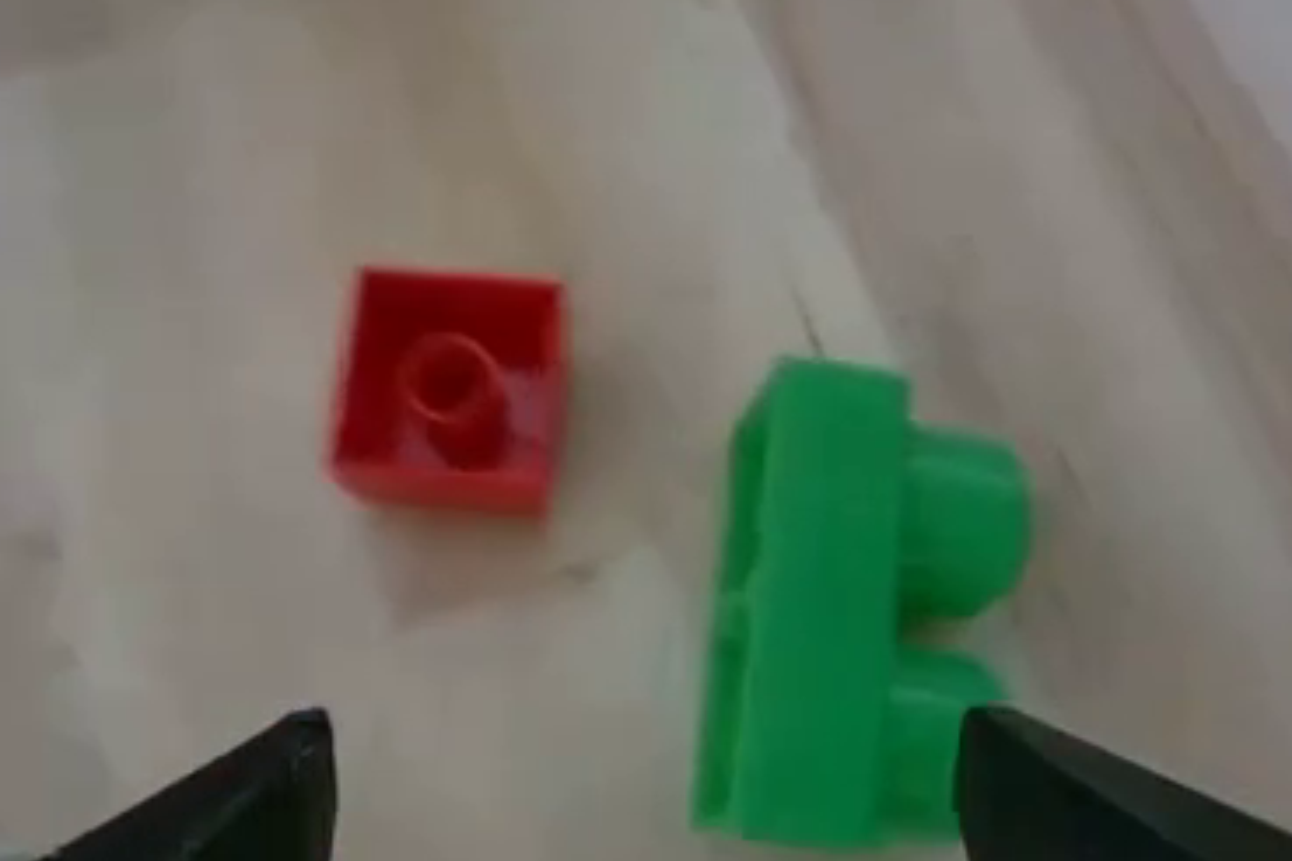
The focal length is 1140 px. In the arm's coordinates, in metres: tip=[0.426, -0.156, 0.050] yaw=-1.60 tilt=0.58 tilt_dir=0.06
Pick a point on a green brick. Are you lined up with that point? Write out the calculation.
Green brick: at (842, 649)
Going straight down, the gripper lands at: (645, 775)
Gap right in the image: about 0.024 m
Gap up in the image: about 0.014 m
Image right, in the arm's axes = (cos(yaw), sin(yaw)) = (cos(-1.60), sin(-1.60)) = (-0.029, -1.000)
Image up, in the arm's axes = (-sin(yaw), cos(yaw)) = (1.000, -0.029)
Move = gap right * image right + gap up * image up = 0.024 * (-0.029, -1.000) + 0.014 * (1.000, -0.029) = (0.013, -0.024) m
New position = tip + move = (0.426, -0.156) + (0.013, -0.024) = (0.439, -0.180) m
Distance to move = sqrt(0.013^2 + (-0.024)^2) = 0.027 m
Lined up (within 0.02 m)? 0.027 >= 0.02, so no
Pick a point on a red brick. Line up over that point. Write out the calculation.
Red brick: at (453, 390)
Going straight down, the gripper lands at: (645, 775)
Gap right in the image: about -0.027 m
Gap up in the image: about 0.054 m
Image right, in the arm's axes = (cos(yaw), sin(yaw)) = (cos(-1.60), sin(-1.60)) = (-0.029, -1.000)
Image up, in the arm's axes = (-sin(yaw), cos(yaw)) = (1.000, -0.029)
Move = gap right * image right + gap up * image up = -0.027 * (-0.029, -1.000) + 0.054 * (1.000, -0.029) = (0.055, 0.025) m
New position = tip + move = (0.426, -0.156) + (0.055, 0.025) = (0.481, -0.131) m
Distance to move = sqrt(0.055^2 + 0.025^2) = 0.060 m
Lined up before moving (within 0.02 m)? 0.060 >= 0.02, so no
